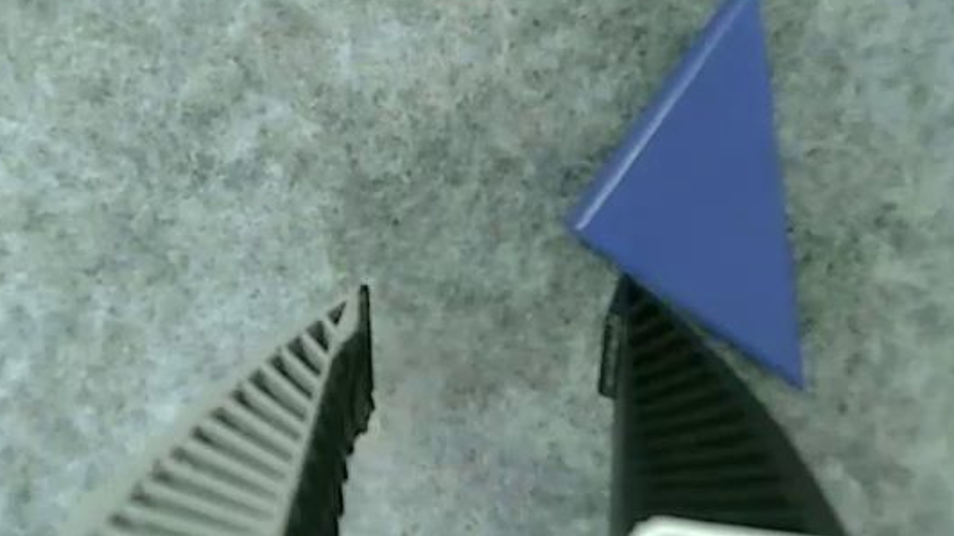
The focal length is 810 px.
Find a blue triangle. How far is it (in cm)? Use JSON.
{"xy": [682, 210], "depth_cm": 13.0}
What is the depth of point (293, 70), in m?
0.131
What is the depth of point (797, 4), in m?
0.137
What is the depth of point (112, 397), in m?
0.134
